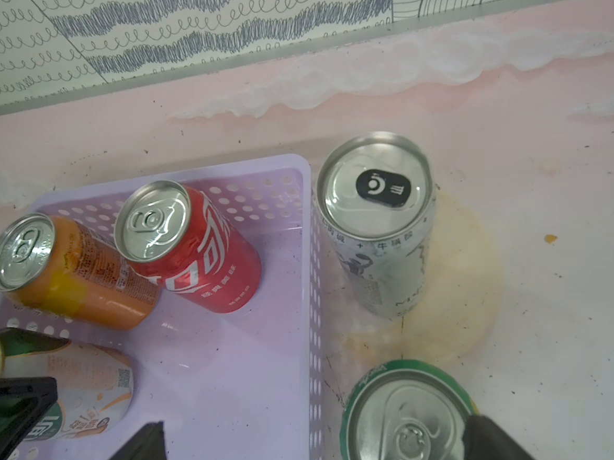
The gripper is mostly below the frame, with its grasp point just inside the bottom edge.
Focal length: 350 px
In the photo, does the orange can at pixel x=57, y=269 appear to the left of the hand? Yep
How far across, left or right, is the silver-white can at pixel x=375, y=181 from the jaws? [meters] Right: 0.028 meters
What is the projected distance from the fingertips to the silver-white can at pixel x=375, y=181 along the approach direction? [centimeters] 9.5 centimeters
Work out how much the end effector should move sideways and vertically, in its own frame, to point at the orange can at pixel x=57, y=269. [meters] Left: 0.175 meters, down: 0.037 meters
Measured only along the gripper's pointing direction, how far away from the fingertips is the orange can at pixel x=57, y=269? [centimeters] 14.0 centimeters
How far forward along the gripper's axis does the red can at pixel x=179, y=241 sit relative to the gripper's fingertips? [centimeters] 12.8 centimeters
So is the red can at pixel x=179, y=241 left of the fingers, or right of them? Left
